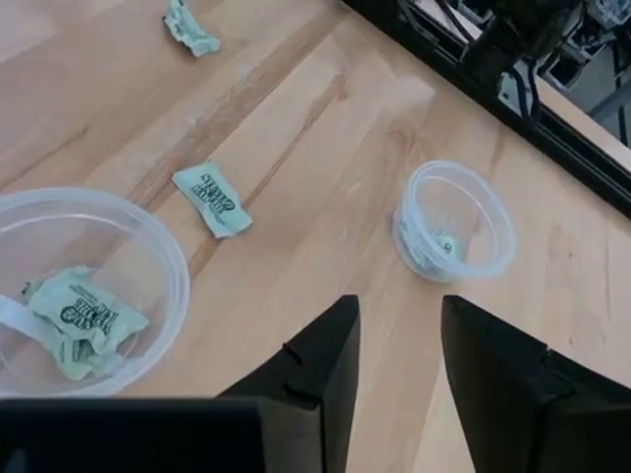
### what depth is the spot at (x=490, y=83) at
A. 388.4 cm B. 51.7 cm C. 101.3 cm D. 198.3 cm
B

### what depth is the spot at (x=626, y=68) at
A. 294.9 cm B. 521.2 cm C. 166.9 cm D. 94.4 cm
A

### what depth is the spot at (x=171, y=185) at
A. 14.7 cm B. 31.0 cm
B

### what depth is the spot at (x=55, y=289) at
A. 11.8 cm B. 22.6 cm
B

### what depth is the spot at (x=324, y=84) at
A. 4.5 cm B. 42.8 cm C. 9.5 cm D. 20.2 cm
B

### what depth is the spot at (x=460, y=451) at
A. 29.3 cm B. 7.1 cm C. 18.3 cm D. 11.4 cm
A

